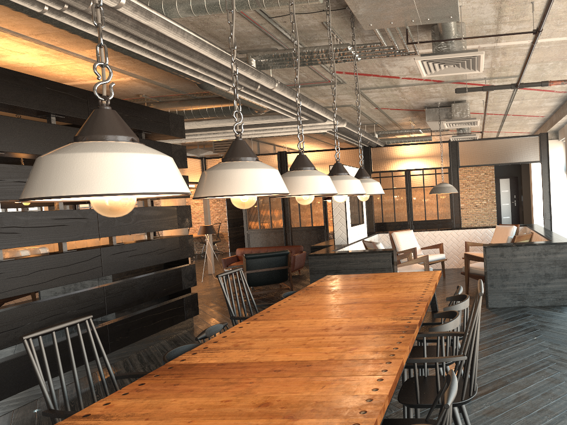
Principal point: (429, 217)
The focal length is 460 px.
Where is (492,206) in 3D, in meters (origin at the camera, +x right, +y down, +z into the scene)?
(2.04, -0.34, 14.91)

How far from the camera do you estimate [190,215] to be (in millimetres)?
6013

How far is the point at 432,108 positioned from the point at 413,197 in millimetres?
3530

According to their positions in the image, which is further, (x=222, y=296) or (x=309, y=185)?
(x=222, y=296)

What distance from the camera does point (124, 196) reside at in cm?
116

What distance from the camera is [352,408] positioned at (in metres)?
1.61

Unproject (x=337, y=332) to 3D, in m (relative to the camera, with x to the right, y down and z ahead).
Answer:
(-0.51, 0.64, 2.55)

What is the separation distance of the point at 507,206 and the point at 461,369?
604 inches

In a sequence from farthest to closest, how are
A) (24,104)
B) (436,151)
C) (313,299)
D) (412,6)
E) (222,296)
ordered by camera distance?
(436,151) → (222,296) → (24,104) → (313,299) → (412,6)

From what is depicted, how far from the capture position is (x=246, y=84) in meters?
4.47

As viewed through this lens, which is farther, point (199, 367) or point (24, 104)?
point (24, 104)

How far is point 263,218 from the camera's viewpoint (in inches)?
465

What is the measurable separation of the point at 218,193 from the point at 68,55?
424 cm

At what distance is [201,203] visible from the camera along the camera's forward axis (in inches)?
625

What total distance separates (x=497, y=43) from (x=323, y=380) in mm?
4096

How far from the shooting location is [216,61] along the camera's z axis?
3.92 m

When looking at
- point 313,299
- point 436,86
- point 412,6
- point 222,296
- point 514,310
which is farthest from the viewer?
point 222,296

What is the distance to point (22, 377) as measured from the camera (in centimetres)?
372

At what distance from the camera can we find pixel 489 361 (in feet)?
13.6

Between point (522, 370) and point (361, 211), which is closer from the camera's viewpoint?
point (522, 370)

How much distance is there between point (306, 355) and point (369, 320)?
0.63m

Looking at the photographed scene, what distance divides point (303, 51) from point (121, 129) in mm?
3319

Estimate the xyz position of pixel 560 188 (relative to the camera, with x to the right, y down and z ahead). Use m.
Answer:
(3.07, -0.66, 10.79)
